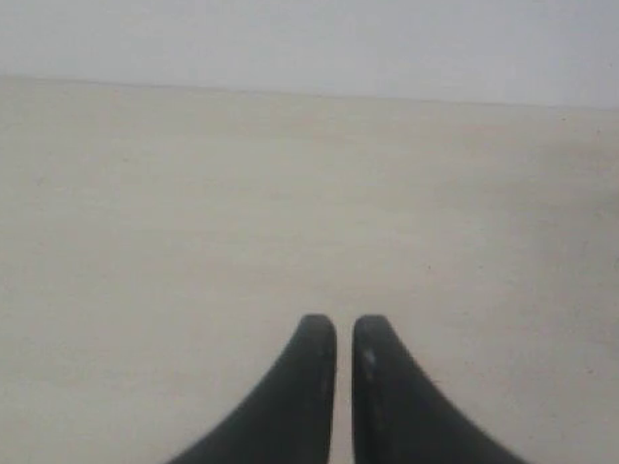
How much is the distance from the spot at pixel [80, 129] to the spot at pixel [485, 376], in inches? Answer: 16.9
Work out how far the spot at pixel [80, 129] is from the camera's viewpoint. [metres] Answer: 0.603
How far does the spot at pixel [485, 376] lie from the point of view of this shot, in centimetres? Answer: 34.2
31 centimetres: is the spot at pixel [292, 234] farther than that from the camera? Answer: Yes.
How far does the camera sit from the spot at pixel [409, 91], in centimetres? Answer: 66.0
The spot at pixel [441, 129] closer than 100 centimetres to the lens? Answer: Yes.
